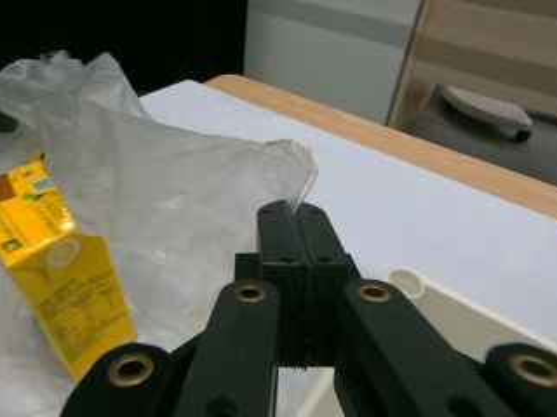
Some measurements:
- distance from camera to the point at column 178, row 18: 1.3 m
